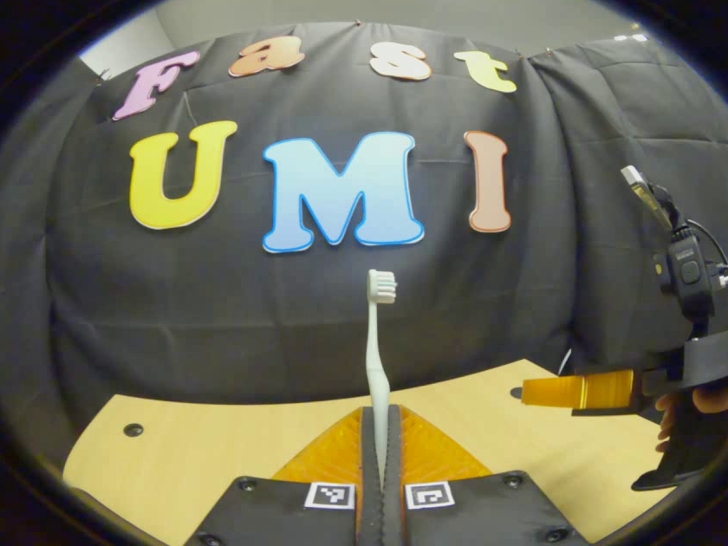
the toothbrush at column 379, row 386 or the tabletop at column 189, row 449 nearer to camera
the toothbrush
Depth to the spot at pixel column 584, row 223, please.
76.1 cm
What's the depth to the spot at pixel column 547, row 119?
75.4 cm
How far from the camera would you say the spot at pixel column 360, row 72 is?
70.1 cm
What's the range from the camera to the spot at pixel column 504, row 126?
76.4 cm
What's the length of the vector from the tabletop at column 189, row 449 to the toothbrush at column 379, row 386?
57.1 cm
